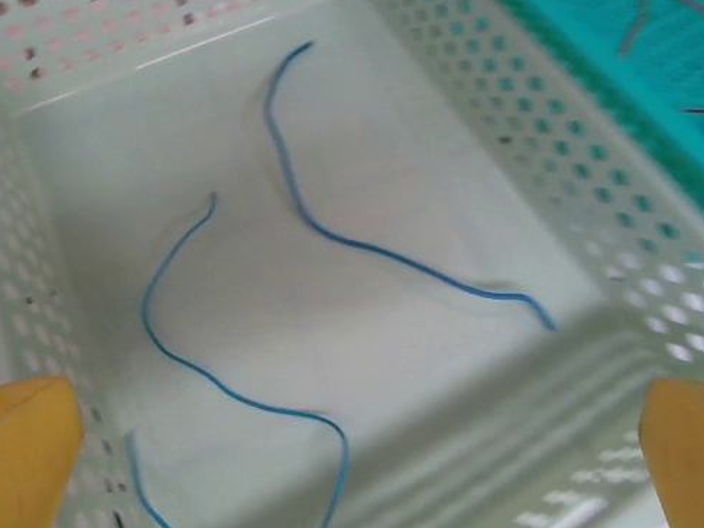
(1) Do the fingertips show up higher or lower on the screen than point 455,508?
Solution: Higher
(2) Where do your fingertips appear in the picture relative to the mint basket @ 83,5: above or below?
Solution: Below
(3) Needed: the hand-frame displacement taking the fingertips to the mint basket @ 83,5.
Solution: Left 147 mm, then up 29 mm, then forward 247 mm
